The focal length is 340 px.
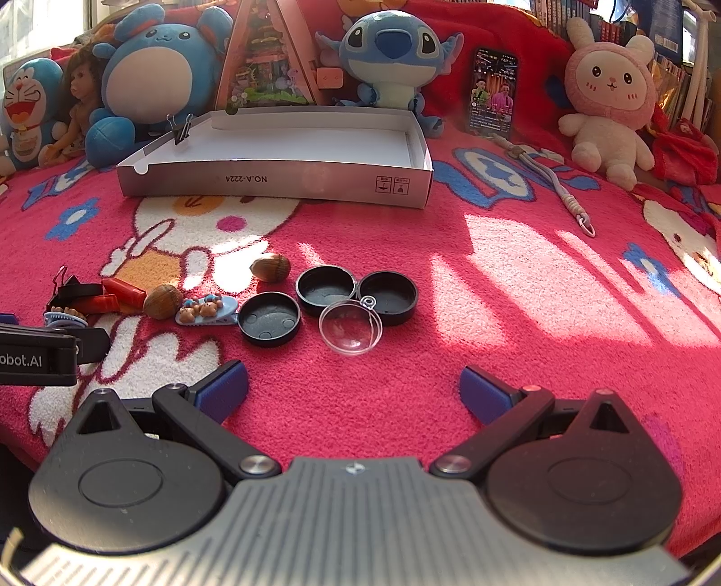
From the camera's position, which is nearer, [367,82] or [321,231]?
[321,231]

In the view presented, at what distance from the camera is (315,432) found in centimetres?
13.0

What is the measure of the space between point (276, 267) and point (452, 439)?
0.431 feet

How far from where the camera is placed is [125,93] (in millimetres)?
351

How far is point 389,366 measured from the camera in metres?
0.159

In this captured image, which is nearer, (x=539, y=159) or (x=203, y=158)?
(x=203, y=158)

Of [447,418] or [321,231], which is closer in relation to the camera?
[447,418]

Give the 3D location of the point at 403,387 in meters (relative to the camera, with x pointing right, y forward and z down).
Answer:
(0.021, 0.149, 0.046)

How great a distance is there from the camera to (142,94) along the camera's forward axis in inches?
14.20

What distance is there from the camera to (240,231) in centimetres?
23.2

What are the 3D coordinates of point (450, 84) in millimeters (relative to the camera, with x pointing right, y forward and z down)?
(153, 463, -332)

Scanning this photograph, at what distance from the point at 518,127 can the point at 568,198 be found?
24.5cm

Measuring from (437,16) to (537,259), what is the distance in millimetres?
471

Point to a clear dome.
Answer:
(350,331)

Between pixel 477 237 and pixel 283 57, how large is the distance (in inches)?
15.18

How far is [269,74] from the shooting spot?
413 mm

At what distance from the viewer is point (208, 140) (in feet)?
1.286

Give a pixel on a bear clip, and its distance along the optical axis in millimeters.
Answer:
(205,311), 162 millimeters

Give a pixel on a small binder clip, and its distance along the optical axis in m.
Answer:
(179, 129), 0.345 m

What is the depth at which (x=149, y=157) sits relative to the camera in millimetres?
304
